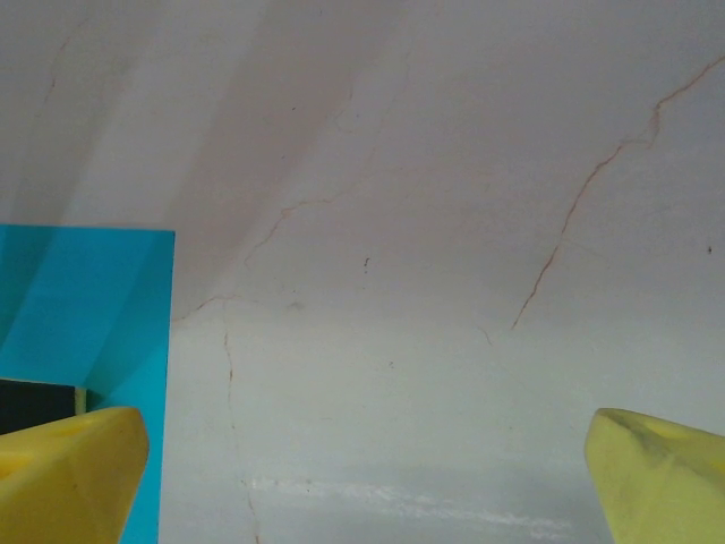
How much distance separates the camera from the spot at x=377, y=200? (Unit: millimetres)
177
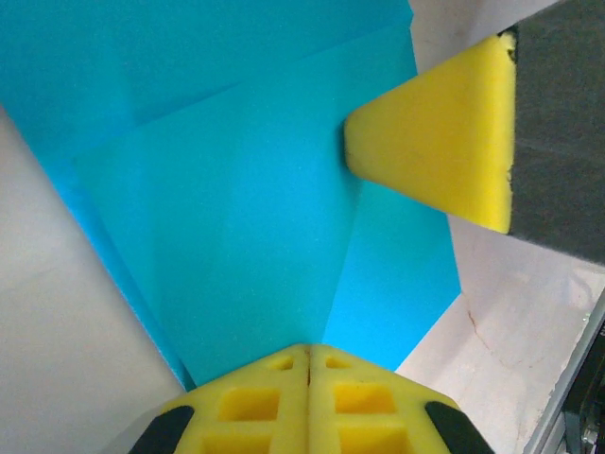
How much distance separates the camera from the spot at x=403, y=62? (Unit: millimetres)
105
